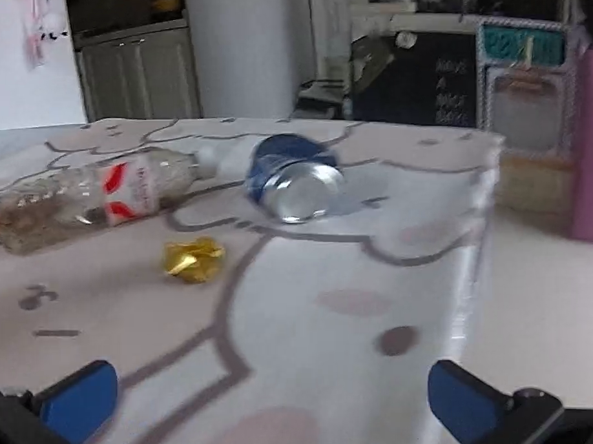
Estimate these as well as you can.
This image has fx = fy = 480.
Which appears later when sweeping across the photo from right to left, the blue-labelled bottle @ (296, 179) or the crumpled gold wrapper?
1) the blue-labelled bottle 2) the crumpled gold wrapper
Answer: 2
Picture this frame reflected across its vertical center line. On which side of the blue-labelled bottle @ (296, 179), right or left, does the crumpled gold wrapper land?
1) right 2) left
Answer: 1
